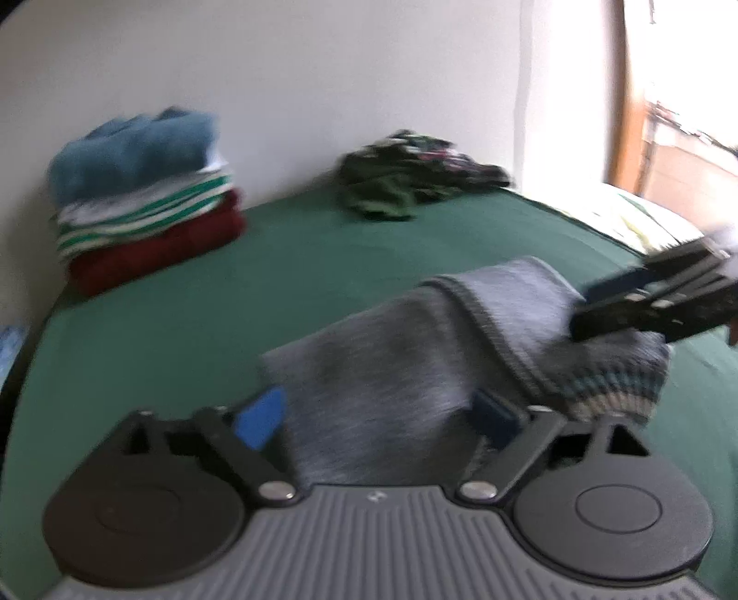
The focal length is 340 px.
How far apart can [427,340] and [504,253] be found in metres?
0.256

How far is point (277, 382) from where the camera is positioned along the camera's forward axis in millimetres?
166

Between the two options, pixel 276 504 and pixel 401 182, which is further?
pixel 401 182

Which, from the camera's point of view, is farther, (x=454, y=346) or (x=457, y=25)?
(x=457, y=25)

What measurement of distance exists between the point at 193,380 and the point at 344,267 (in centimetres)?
19.8

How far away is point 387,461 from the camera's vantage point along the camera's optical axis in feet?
0.444

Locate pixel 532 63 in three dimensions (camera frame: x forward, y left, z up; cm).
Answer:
(68.6, -41.0, 65.5)

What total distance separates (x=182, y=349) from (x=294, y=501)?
276mm

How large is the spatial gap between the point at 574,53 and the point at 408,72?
66.5 cm

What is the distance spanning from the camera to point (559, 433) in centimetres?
7.8

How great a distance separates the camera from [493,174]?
540 millimetres

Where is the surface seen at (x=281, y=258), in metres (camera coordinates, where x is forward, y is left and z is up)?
(0.401, 0.119, 0.059)

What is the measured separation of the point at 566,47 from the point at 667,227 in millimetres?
633

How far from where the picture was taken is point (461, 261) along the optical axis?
0.371m

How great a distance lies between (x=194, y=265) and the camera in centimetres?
40.4

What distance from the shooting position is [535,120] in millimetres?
797

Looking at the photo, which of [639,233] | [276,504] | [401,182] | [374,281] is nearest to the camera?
[276,504]

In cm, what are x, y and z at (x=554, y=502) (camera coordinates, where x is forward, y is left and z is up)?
(5.0, -3.2, -3.6)

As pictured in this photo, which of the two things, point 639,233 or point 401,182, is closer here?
point 401,182

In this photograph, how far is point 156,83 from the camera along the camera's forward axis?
369 millimetres

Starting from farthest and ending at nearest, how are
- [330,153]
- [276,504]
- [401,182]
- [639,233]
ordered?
[639,233] → [330,153] → [401,182] → [276,504]

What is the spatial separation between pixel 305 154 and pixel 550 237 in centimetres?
44.2

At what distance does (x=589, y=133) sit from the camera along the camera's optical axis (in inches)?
36.93
